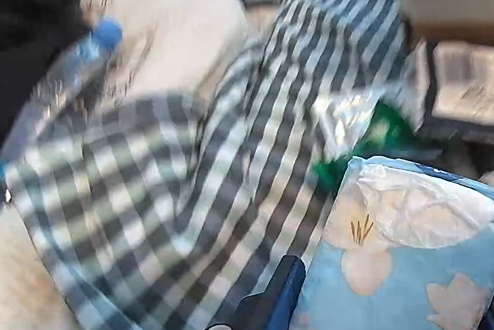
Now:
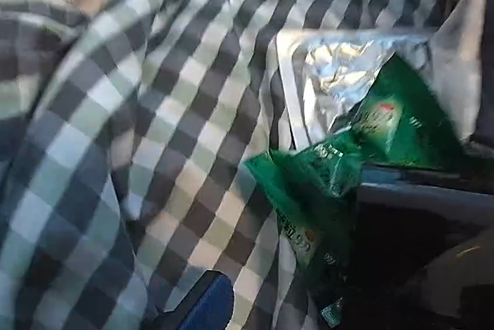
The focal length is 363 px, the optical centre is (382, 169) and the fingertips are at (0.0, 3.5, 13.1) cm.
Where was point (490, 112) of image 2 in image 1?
[430, 112]
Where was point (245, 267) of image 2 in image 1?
[316, 227]
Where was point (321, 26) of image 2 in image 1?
[341, 90]
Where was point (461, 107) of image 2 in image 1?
[414, 116]
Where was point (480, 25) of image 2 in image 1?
[423, 68]
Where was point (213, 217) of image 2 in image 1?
[294, 201]
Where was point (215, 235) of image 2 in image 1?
[297, 211]
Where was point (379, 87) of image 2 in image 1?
[376, 116]
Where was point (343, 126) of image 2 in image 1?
[360, 141]
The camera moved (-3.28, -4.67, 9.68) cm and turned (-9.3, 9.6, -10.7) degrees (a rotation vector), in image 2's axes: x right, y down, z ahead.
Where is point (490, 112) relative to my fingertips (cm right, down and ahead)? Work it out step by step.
Match in image 1: (430, 112)
Lens distortion: small
Without the rotation = (430, 112) rotated by (9.3, -9.6, 10.7) degrees = (385, 55)
Parallax in x = 385 - 490 = -105 px
Pixels from centre = 385 - 382 = 3 px
Depth = (focal length * move right - pixels from centre * move ahead) / parallax = (363 * (-3.28) - 3 * 9.68) / (-105) = (-1190.64 - 29.04) / (-105) = -1219.68 / (-105) = 11.6 cm
Right of the camera: about 3.6 cm
Down from the camera: about -1.9 cm
Offset = (right, down, depth) - fingertips = (3.6, -1.9, 11.6) - (0.0, 3.5, 13.1) = (3.6, -5.4, -1.5) cm
Would the fingertips close on that exact spot? no
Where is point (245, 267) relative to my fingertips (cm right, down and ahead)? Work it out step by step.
Match in image 1: (316, 227)
Lens distortion: significant, but it mostly cancels in the depth
Without the rotation = (316, 227) rotated by (9.3, -9.6, 10.7) degrees = (247, 150)
Parallax in y = 150 - 267 = -117 px
Pixels from centre = 150 - 169 = -19 px
Depth = (focal length * move down - pixels from centre * move ahead) / parallax = (363 * (-4.67) - (-19) * 9.68) / (-117) = (-1695.21 - (-183.92)) / (-117) = -1511.29 / (-117) = 12.9 cm
Right of the camera: about -5.3 cm
Down from the camera: about 3.8 cm
Offset = (right, down, depth) - fingertips = (-5.3, 3.8, 12.9) - (0.0, 3.5, 13.1) = (-5.3, 0.3, -0.2) cm
Would the fingertips close on that exact spot? no
